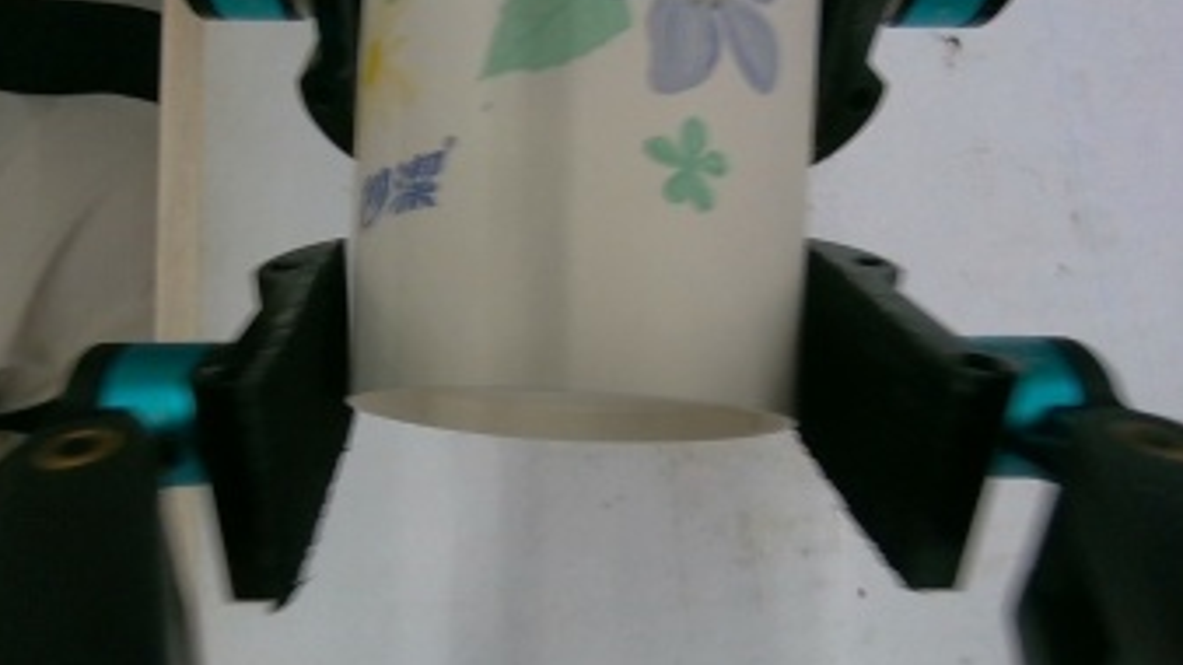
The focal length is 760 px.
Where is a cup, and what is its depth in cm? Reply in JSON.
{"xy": [586, 54], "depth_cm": 6.9}
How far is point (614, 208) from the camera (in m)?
0.07
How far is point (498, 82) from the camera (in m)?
0.07
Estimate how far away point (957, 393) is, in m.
0.07
